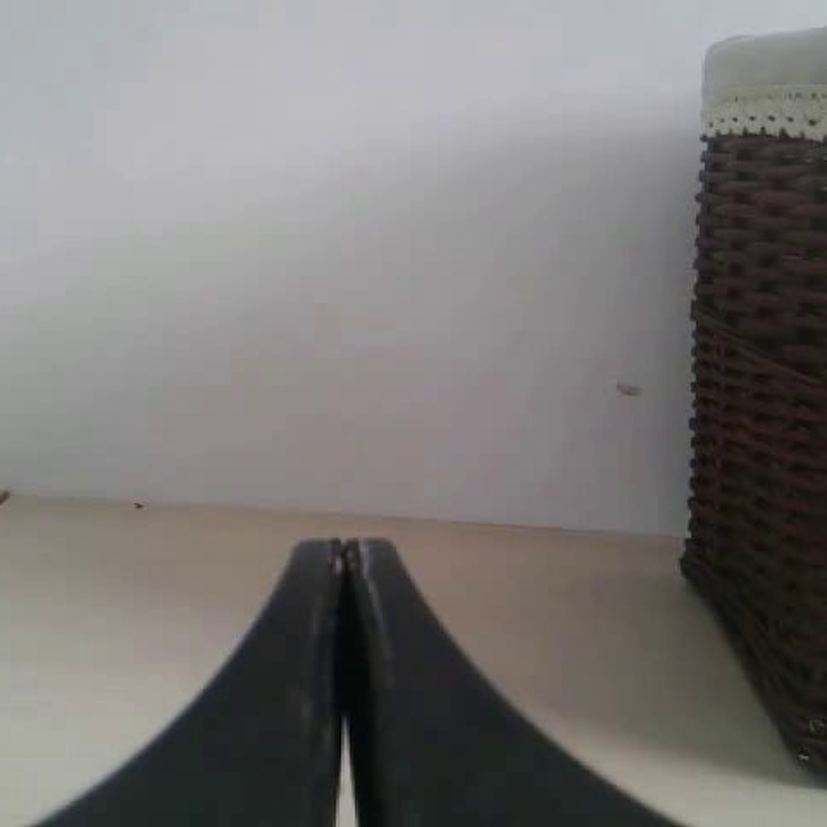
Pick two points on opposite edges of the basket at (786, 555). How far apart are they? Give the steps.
Real size ≈ 30.2 cm
Edge pixels: (787, 136), (787, 741)
Size in the image = 741 − 136 = 605 px
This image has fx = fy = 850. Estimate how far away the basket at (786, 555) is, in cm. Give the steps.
Distance from the camera = focal length × real size / size in the image = 850 × 30.2 / 605 = 42.4 cm
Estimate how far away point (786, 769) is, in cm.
42.7
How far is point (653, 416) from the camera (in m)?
0.63
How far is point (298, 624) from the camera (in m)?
0.09
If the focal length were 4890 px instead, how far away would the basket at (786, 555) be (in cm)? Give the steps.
Distance from the camera = focal length × real size / size in the image = 4890 × 30.2 / 605 = 244.1 cm
